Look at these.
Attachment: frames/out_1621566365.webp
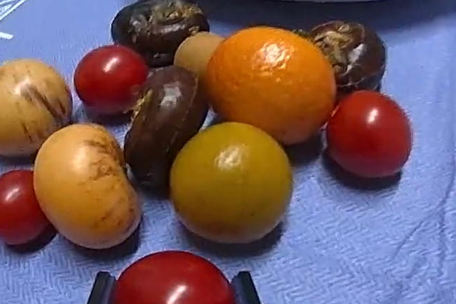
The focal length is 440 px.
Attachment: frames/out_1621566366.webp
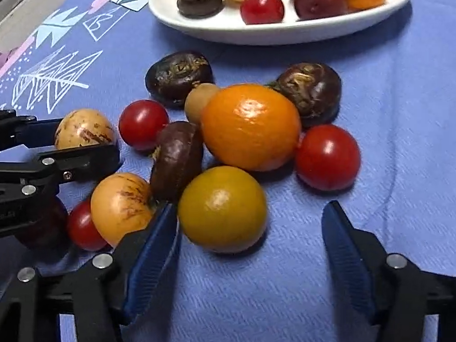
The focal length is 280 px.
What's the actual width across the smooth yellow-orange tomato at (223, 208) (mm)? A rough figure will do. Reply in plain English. Maybe 36 mm.
